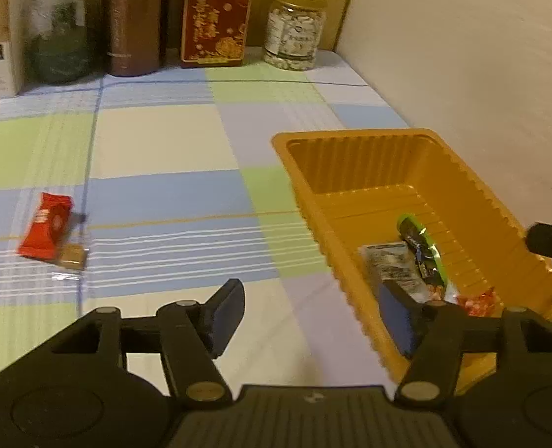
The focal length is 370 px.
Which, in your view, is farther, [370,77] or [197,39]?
[370,77]

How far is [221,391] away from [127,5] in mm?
547

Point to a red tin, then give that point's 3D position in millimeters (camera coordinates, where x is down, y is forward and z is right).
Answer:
(215, 19), at (-310, 500, -100)

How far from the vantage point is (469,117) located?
42.4 centimetres

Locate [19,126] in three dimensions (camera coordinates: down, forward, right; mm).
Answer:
(-120, 393, -348)

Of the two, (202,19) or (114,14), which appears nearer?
(114,14)

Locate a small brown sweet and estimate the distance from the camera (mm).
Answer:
(72, 258), 280 mm

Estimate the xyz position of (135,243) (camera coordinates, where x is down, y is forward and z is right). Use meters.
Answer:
(0.019, 0.314, -0.126)

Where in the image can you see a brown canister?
(136,14)

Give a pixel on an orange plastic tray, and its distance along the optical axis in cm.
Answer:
(372, 142), 37.8 cm

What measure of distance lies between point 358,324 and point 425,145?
9.23 inches

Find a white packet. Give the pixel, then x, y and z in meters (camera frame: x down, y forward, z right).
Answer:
[390, 265], at (0.036, 0.301, 0.096)

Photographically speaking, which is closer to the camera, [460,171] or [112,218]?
[112,218]

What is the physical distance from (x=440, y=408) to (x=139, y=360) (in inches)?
9.18

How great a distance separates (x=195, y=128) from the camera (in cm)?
44.3

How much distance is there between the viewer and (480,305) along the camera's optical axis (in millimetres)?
281

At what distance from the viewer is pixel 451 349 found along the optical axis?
0.074m

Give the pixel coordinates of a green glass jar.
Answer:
(63,29)

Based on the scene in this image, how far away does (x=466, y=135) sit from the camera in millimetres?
435

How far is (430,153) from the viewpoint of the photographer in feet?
1.311

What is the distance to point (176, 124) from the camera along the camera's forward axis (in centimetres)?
44.3

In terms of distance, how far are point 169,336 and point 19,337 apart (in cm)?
23.7

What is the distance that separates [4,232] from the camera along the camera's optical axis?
0.944ft
